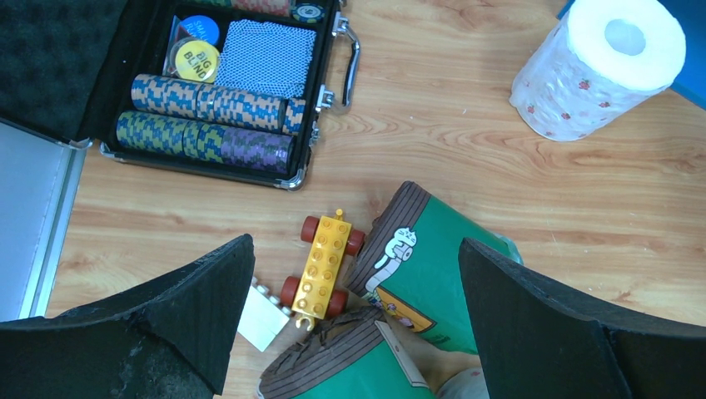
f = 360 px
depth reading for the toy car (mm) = 349
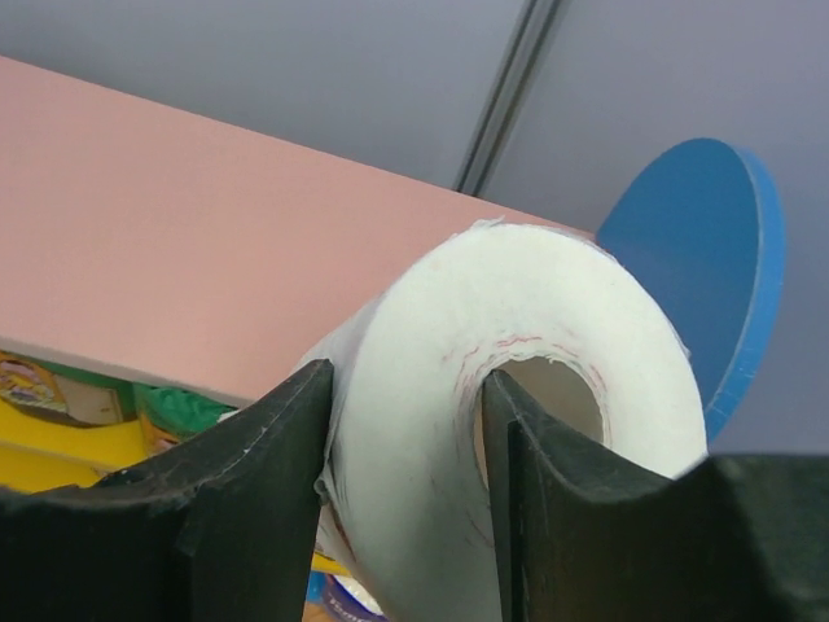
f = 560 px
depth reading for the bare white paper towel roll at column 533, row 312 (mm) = 144
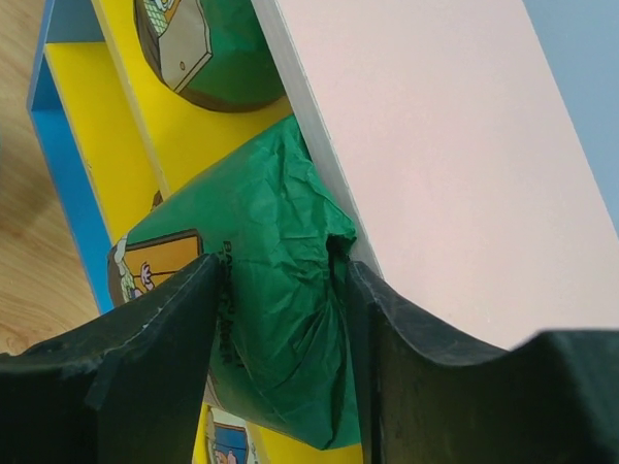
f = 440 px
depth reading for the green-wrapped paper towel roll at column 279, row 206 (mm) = 141
